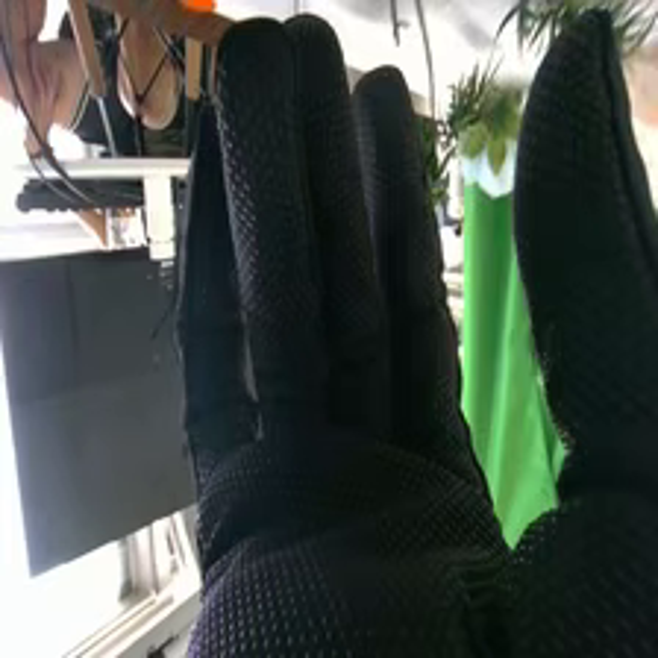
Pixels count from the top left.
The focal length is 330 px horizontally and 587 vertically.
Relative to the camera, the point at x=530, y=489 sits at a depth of 128.6 cm.
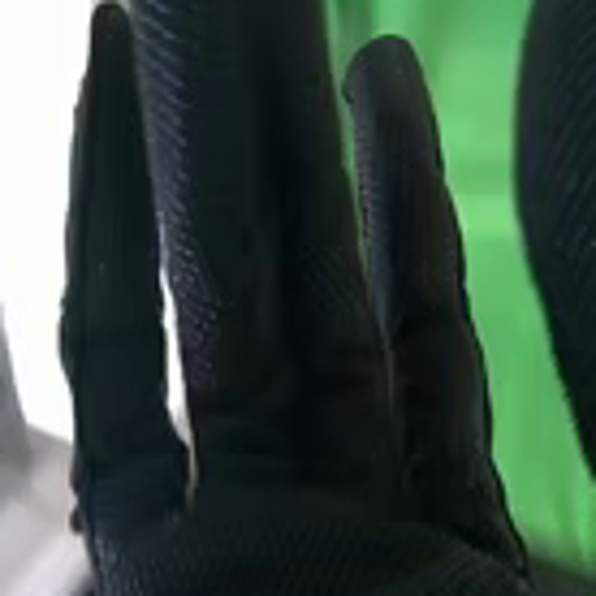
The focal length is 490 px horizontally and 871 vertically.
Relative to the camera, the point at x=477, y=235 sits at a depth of 116.6 cm.
